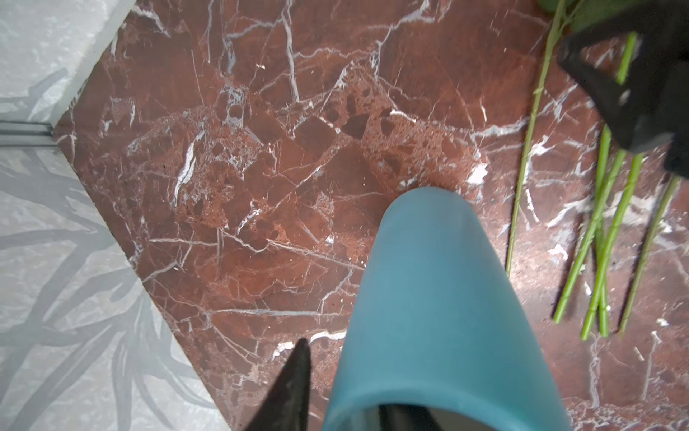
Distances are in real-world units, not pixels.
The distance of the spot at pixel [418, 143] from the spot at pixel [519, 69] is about 98 mm.
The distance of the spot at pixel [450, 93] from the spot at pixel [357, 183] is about 122 mm.
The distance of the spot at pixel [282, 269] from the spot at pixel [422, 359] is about 291 mm.
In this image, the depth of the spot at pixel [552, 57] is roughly 199 mm.
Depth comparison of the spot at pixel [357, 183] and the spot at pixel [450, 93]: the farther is the spot at pixel [357, 183].
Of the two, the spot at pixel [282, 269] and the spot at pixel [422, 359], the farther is the spot at pixel [282, 269].
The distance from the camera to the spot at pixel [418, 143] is 245 mm.
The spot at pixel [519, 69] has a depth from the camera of 207 mm.
